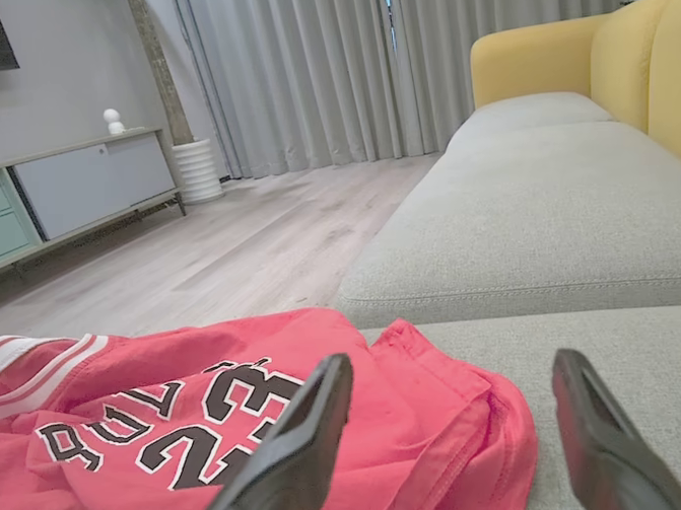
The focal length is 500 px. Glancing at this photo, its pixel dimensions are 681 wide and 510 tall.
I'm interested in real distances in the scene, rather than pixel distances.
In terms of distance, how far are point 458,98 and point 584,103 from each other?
1.73m

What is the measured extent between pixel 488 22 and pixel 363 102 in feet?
3.20

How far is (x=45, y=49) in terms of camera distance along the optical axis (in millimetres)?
2897

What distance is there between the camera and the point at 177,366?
39.9 centimetres

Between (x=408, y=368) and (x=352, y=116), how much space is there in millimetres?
3592

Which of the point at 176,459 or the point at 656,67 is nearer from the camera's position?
the point at 176,459

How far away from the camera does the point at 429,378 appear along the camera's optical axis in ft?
1.00

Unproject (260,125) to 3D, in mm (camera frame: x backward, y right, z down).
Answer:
(-3997, -554, -927)

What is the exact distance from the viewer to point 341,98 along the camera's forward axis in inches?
147.48

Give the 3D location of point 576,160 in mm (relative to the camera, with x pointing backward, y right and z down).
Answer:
(-877, 426, -176)

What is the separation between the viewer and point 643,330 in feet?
1.04

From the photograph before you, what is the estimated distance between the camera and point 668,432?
0.21m

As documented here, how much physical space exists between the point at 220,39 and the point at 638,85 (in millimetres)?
3138

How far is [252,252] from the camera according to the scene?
2135 millimetres

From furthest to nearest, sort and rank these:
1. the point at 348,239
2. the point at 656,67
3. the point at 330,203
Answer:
the point at 330,203, the point at 348,239, the point at 656,67

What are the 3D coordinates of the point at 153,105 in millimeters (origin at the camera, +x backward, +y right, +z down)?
(-3530, -1122, -902)

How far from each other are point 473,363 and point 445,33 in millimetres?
3467

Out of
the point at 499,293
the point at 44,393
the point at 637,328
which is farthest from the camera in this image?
the point at 499,293

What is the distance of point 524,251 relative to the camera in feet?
1.85

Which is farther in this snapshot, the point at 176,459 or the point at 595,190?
the point at 595,190

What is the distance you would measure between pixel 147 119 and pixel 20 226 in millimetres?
1376

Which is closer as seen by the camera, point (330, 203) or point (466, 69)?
point (330, 203)

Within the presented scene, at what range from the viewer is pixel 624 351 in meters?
0.29
